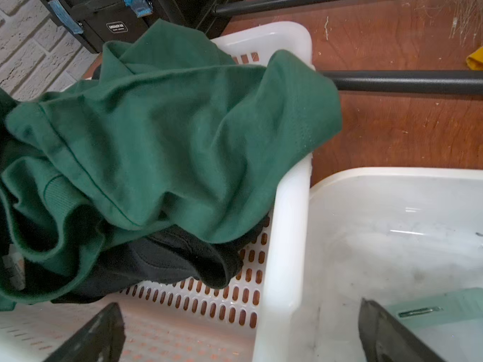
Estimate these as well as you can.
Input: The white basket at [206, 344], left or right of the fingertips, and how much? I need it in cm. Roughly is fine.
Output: Close to 3 centimeters left.
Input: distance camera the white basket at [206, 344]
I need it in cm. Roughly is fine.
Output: The depth is 18 centimeters.
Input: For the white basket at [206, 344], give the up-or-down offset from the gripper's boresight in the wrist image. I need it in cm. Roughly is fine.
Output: Jog 10 centimeters down.
